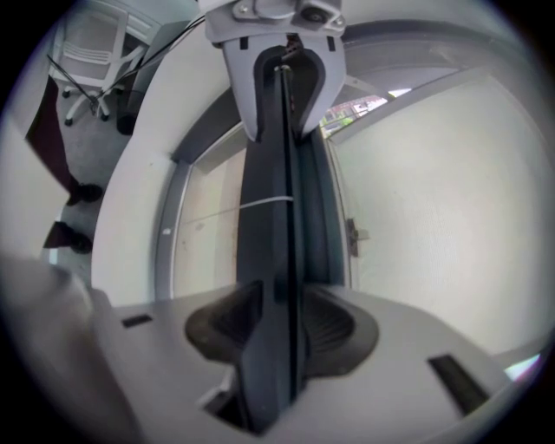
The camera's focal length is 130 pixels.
Operator: Is the spot at pixel <215, 121> or the spot at pixel <384, 229> the nearer one?
Robot: the spot at pixel <384, 229>
Operator: Is the spot at pixel <365, 208> or the spot at pixel <308, 289> the nearer one?
Robot: the spot at pixel <308, 289>
Operator: Is the spot at pixel <244, 201> or the spot at pixel <371, 150> the nearer one?
Robot: the spot at pixel <244, 201>
Operator: In this picture, how far from the camera is the spot at pixel <375, 215>?
Robot: 0.336m
Operator: how far away is the spot at pixel <215, 121> from the spot at pixel <308, 289>
Robot: 0.609m
